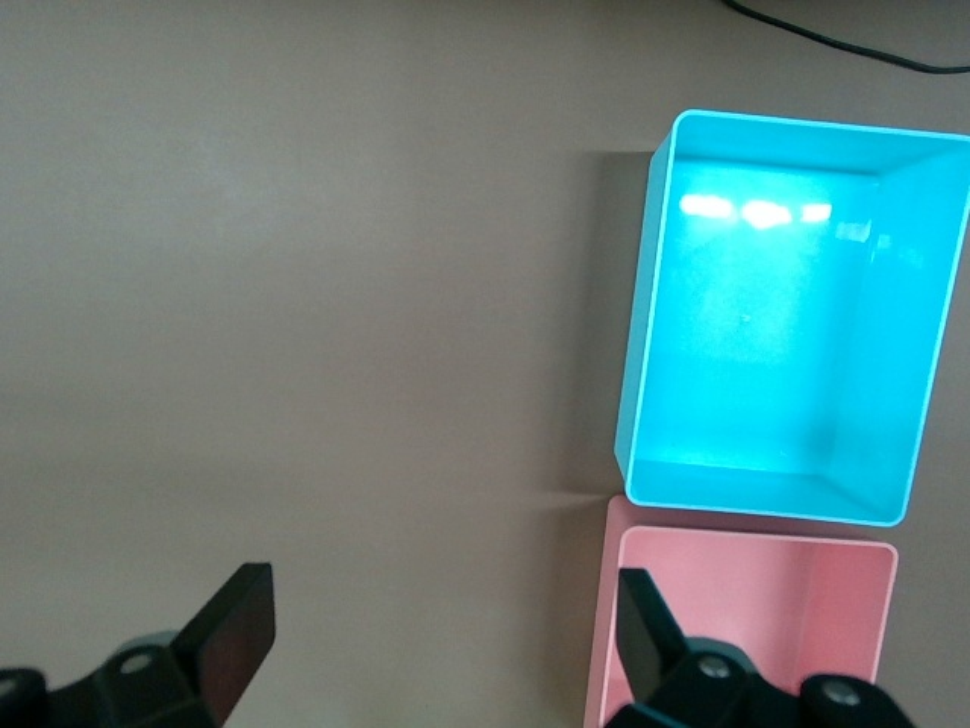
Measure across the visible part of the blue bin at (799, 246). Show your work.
Physical span ≈ 32.4 cm
Edges: (767, 514), (817, 121)
Span in pixels = √((817 − 767)² + (514 − 121)²) = 396 px
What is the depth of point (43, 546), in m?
0.604
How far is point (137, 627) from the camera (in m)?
0.616
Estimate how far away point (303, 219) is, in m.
0.559
